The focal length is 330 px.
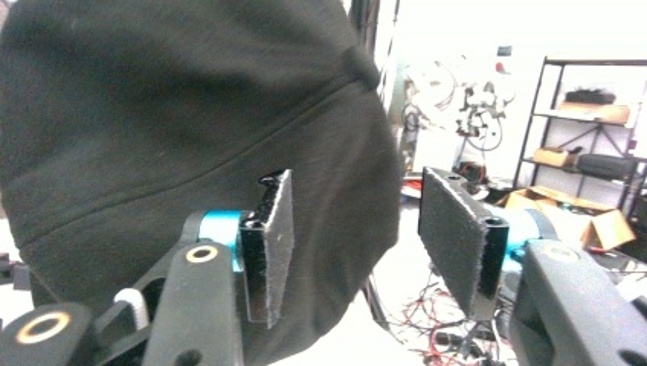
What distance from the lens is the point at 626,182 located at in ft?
7.282

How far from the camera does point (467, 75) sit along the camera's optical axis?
9.275ft

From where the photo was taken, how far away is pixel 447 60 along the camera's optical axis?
8.895 feet

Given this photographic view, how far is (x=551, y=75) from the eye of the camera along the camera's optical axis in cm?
275.1

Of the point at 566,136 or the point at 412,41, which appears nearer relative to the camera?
the point at 566,136

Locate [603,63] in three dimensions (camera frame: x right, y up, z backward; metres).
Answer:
(1.952, 0.832, -2.295)

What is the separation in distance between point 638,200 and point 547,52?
4.375ft

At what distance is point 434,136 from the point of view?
2924mm

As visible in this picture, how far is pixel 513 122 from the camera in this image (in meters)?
2.981

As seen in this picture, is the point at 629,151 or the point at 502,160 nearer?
the point at 629,151

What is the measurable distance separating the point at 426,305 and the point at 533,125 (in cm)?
216.0

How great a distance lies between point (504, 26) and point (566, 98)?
34.16 inches

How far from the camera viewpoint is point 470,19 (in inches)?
127.12

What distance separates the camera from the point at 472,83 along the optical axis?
9.363 feet

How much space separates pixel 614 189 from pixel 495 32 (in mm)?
1670

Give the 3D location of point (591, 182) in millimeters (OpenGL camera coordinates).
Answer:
(2088, 2, -2563)

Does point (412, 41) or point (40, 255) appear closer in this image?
point (40, 255)

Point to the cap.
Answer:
(183, 153)
